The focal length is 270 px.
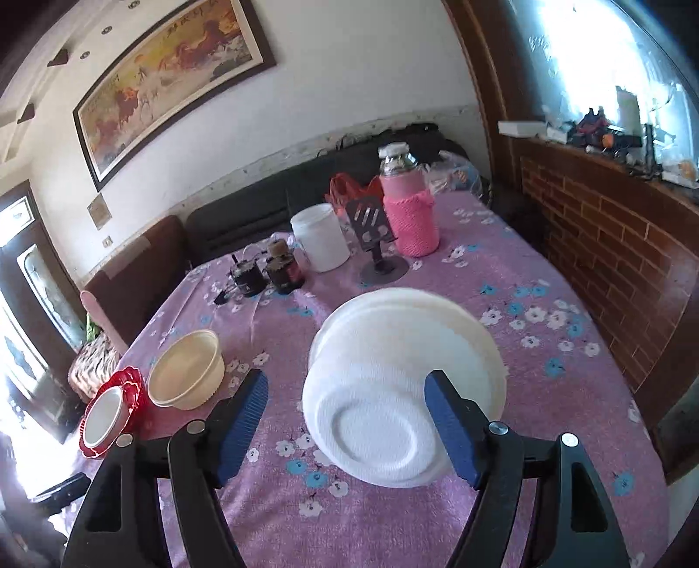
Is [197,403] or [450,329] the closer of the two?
[450,329]

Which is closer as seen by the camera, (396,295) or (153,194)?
(396,295)

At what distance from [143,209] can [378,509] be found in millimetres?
2479

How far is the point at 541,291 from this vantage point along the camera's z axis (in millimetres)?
273

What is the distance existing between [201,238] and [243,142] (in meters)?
0.704

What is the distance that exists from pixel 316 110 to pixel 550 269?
1.621 meters

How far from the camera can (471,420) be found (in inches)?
2.86

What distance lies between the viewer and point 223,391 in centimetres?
32.8

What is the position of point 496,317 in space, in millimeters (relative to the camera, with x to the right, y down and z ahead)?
(178, 19, 280)

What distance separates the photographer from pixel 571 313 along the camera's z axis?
0.231 m

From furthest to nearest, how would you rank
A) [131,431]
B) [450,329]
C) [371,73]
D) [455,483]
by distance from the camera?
1. [371,73]
2. [131,431]
3. [455,483]
4. [450,329]

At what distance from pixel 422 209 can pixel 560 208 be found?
80.5 cm

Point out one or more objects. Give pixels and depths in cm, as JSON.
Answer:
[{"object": "smooth white foam bowl", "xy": [393, 393], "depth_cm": 11.4}]

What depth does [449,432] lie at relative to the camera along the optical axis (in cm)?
7.8

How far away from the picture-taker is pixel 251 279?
50.6 cm

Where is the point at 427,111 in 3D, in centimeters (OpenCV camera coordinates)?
(51.7, -120.0, 132.5)

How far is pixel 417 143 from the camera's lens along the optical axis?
125.4cm

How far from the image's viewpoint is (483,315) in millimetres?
292
